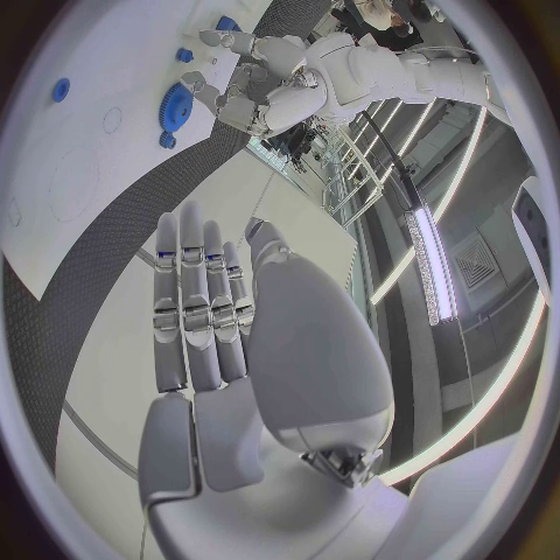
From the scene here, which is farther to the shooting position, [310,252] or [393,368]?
[393,368]

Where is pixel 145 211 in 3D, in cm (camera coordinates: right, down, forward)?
(-22.4, -9.4, 20.6)

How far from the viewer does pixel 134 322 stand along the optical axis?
0.785 meters

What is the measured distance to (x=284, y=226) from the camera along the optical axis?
108.0 cm

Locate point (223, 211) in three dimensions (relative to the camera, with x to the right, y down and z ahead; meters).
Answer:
(-0.355, -0.376, 1.013)

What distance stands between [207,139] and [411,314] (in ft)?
7.397

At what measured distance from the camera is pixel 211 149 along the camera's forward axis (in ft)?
1.082

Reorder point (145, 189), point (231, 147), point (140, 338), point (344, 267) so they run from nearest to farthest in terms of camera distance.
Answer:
point (145, 189) < point (231, 147) < point (140, 338) < point (344, 267)

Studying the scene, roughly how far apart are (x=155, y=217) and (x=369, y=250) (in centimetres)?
262.2

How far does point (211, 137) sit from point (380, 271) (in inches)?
95.57

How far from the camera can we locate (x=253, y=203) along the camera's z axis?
1.059 metres

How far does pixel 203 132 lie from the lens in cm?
24.4

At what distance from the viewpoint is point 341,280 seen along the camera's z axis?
4.039 ft

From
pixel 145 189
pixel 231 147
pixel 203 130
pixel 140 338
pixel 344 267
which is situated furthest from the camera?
pixel 344 267

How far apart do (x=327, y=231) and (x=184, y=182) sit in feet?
3.407

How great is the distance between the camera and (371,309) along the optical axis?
1.836 metres

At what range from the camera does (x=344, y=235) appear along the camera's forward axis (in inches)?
46.22

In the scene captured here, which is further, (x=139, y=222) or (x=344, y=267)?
(x=344, y=267)

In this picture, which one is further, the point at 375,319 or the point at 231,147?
the point at 375,319

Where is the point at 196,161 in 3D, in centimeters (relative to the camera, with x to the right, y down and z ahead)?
(-17.9, -21.7, 29.4)

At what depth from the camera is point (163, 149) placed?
17.1 centimetres

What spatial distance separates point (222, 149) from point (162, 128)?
0.951ft

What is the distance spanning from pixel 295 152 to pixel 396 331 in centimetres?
209.0
